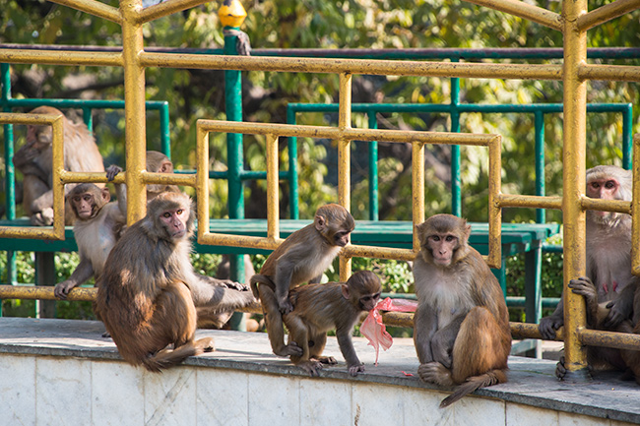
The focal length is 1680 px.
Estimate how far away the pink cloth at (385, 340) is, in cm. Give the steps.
Endpoints: (417, 301), (374, 364)
Physical size ~ 36.5 cm
Size in the image = sqrt((417 - 374)**2 + (364 - 301)**2) = 76 px
Distance from the camera = focal length * physical size / size in the image = 1680 * 36.5 / 76 = 806.8 cm
